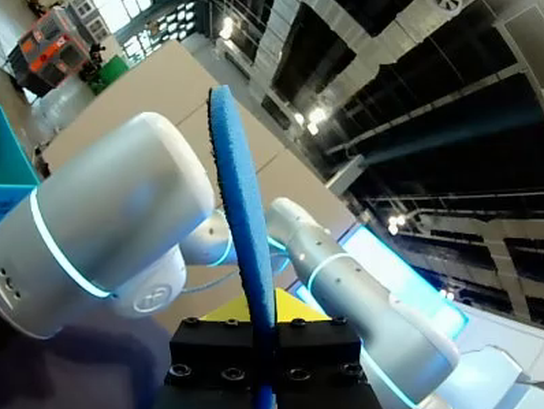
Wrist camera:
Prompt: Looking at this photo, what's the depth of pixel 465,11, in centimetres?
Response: about 252.6 cm

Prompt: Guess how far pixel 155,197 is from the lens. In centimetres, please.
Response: about 17.1 cm

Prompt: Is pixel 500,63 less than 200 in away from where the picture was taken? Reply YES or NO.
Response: YES

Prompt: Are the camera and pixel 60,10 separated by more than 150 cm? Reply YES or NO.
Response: YES

